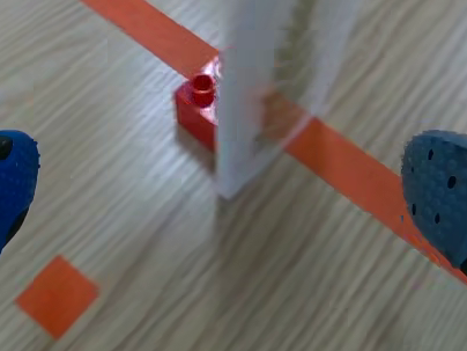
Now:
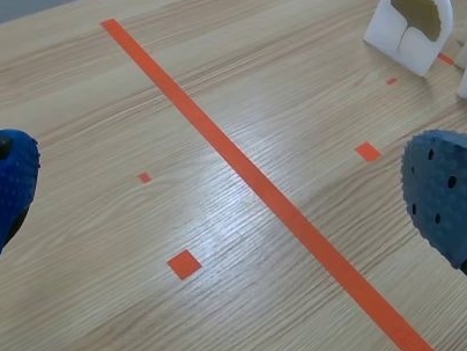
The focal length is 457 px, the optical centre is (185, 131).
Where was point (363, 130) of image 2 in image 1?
out of view
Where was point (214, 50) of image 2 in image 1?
out of view
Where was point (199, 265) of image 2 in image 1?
[92, 288]
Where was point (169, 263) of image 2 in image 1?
[19, 300]
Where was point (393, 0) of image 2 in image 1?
out of view
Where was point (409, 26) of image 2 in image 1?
out of view
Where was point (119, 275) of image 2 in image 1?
out of view
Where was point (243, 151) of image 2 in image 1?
[153, 2]
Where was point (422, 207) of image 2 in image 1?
on the gripper
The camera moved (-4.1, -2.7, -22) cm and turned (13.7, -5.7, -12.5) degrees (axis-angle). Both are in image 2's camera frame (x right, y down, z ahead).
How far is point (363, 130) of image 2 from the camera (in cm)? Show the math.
Same point in image 1: out of view, so can't triangulate
Depth ≈ 46.2 cm
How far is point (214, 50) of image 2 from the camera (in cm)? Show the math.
Same point in image 1: out of view, so can't triangulate
Depth ≈ 54.0 cm
